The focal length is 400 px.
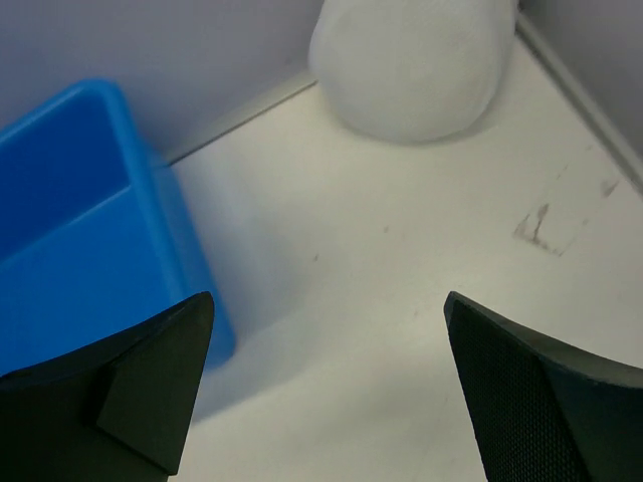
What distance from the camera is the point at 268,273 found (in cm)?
40.8

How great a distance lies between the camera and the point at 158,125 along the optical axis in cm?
45.0

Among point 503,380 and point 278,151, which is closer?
point 503,380

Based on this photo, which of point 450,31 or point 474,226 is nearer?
point 450,31

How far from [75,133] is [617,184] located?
0.512 metres

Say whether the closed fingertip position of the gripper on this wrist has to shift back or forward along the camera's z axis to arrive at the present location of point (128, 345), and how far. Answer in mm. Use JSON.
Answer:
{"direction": "back", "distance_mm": 54}

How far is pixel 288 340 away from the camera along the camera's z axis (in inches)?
15.19

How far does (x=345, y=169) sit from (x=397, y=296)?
0.144 meters

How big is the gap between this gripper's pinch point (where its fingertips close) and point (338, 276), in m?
0.240

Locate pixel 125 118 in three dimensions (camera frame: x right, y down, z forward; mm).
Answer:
(-174, -110, 334)

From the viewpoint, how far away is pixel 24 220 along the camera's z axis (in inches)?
18.13

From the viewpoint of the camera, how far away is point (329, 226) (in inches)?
15.90

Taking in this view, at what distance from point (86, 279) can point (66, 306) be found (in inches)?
1.57

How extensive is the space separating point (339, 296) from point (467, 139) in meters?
0.200

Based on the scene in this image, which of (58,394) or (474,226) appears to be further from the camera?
(474,226)

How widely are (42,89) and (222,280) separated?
0.802 ft

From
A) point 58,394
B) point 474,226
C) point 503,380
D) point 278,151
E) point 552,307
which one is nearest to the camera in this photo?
point 58,394

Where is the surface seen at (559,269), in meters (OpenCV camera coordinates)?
(0.199, 0.019, 0.339)

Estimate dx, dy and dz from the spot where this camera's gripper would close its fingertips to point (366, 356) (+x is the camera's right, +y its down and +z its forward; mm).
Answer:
(35, 83, 214)

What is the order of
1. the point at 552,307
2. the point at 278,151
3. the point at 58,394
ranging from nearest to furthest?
the point at 58,394 → the point at 552,307 → the point at 278,151

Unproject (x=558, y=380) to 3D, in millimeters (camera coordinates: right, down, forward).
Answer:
(45, 26, 78)

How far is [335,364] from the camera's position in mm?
369

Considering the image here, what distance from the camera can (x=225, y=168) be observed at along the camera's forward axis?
0.454 metres

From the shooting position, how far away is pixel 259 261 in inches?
16.31

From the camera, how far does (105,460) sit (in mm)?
81

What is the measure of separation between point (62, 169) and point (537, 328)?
1.627ft

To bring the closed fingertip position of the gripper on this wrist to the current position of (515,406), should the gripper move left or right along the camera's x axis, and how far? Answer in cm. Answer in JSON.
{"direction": "right", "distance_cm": 4.7}
